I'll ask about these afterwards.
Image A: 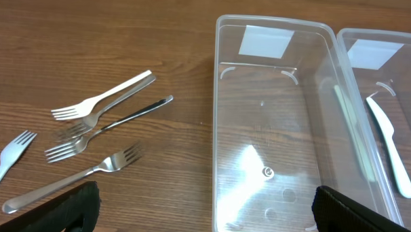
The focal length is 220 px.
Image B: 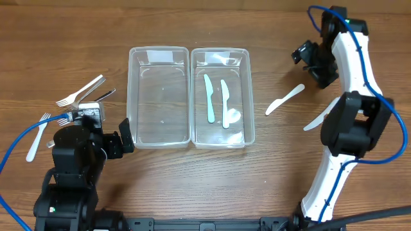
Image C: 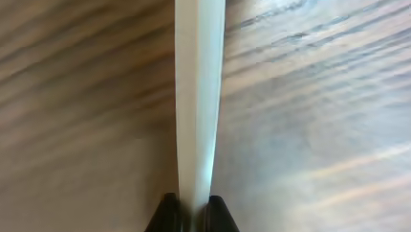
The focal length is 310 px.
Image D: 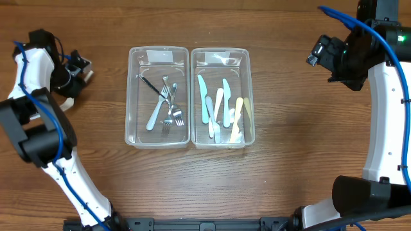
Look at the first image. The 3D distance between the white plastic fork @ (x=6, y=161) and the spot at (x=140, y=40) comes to 0.289 m.
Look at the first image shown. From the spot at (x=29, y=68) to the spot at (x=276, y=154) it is 0.446 m.
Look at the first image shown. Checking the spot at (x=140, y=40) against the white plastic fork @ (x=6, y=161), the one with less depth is the white plastic fork @ (x=6, y=161).
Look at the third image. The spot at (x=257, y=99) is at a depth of 0.104 m.
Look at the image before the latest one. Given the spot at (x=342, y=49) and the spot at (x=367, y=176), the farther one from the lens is the spot at (x=367, y=176).
